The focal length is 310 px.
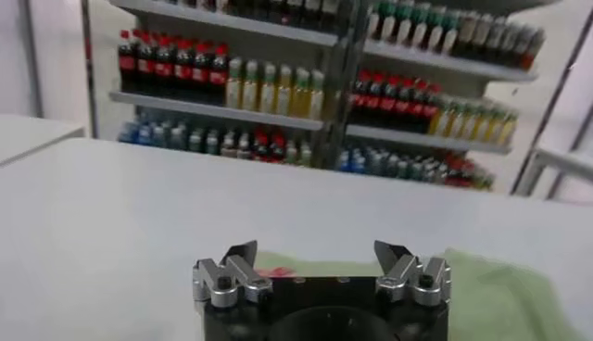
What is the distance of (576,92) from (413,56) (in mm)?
1695

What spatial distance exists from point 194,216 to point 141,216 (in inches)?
2.24

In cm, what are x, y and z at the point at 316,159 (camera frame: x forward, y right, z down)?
(144.3, 9.3, -7.3)

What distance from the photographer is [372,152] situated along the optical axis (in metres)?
1.53

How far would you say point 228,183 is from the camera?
1.510 feet

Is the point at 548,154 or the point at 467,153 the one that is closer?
the point at 548,154

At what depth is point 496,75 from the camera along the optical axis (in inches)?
55.28

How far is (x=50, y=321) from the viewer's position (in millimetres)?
210

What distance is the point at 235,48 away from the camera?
5.001 feet

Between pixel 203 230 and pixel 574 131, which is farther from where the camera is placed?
pixel 574 131

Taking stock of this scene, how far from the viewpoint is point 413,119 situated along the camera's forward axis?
1.45 meters

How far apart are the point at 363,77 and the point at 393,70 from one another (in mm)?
331

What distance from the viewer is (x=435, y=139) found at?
1452 mm

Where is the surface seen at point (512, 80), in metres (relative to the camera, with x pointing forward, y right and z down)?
(1.464, 1.046, -0.460)

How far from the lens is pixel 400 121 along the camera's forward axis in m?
1.46

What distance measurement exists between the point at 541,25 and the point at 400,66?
79.5 cm

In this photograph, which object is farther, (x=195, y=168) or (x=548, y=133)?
(x=548, y=133)
